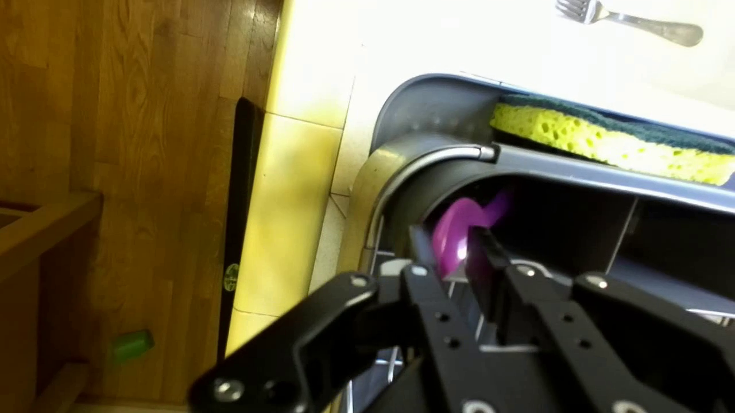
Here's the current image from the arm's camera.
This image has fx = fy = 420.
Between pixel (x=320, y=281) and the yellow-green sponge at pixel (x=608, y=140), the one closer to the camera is the yellow-green sponge at pixel (x=608, y=140).
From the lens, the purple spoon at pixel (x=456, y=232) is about 186 mm away.
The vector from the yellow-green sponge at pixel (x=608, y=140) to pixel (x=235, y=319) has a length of 280 mm.
